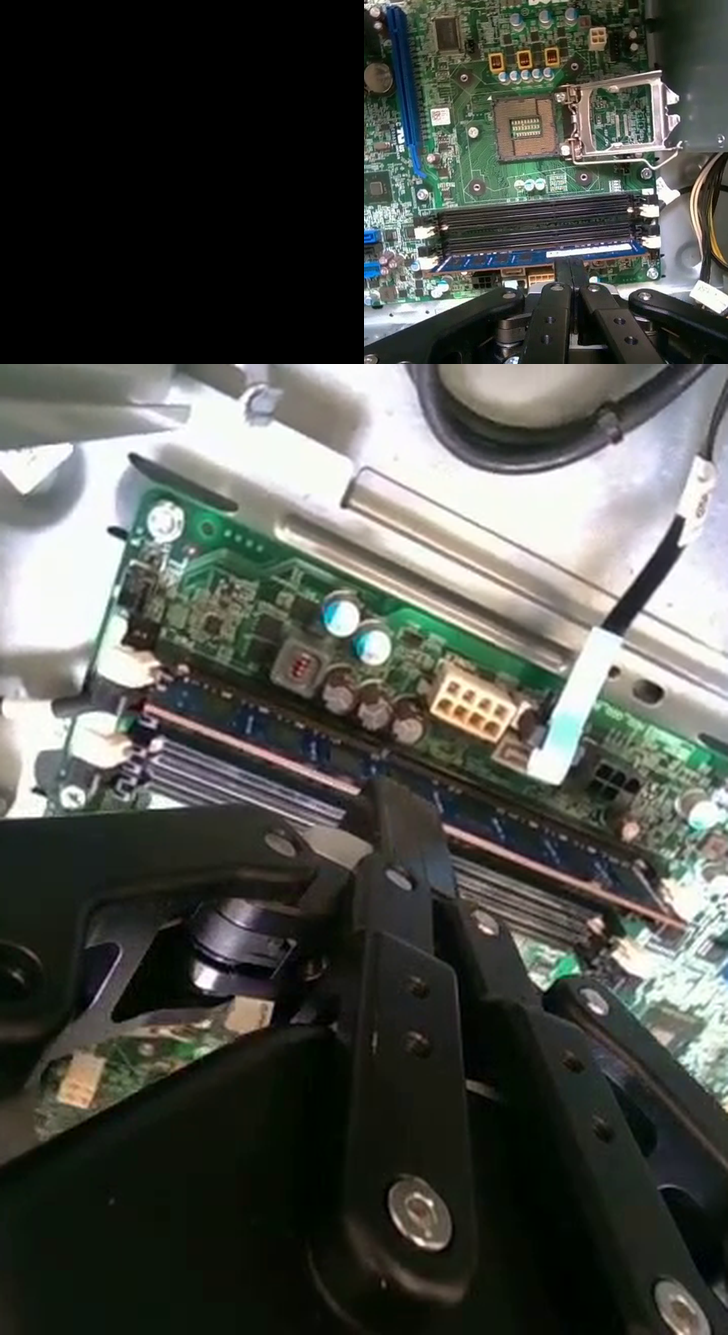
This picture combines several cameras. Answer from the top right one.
The difference in camera distance, the motherboard located at (479, 175) minus pixel (705, 32), is 0.065 m.
From the viewpoint of this photo, the ram located at (540, 255) is 0.192 m away.
Pixel (688, 120) sits deeper in the scene than pixel (727, 144), by 0.035 m.
